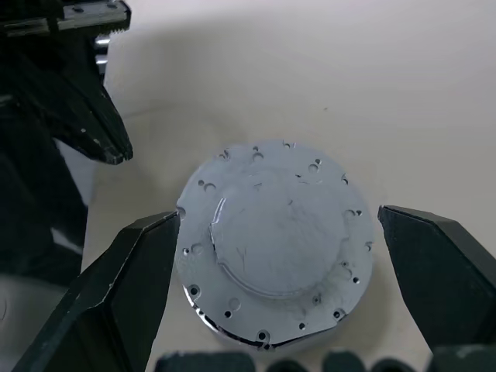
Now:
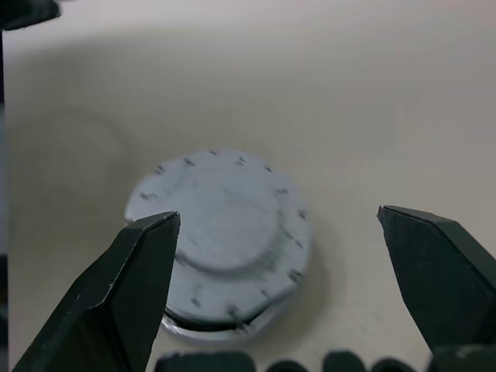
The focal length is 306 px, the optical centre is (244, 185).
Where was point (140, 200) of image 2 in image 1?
[197, 188]
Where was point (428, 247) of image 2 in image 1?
on the gripper
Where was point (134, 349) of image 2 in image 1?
on the gripper
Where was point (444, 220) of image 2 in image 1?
on the gripper
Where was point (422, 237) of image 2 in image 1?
on the gripper
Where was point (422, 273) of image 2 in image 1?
on the gripper
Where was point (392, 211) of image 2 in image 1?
on the gripper
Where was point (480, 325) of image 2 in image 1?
on the gripper
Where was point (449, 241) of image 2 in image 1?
on the gripper
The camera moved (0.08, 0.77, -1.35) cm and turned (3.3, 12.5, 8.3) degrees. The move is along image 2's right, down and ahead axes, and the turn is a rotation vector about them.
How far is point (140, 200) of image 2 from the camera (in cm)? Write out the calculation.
Same point in image 1: (197, 188)
Lens distortion: small
Without the rotation = (197, 188) rotated by (-3.3, -12.5, -8.3) degrees = (127, 219)
Parallax in y = 219 − 200 = 19 px
Pixels from centre = 219 − 185 = 34 px
Depth = (focal length × move down − pixels from centre × move ahead) / parallax = (306 × 0.77 − 34 × (-1.35)) / 19 = (235.62 − (-45.9)) / 19 = 281.52 / 19 = 14.8 cm
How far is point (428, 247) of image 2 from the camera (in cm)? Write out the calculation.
Same point in image 1: it moves with the camera, so can't triangulate
Depth ≈ 7.7 cm
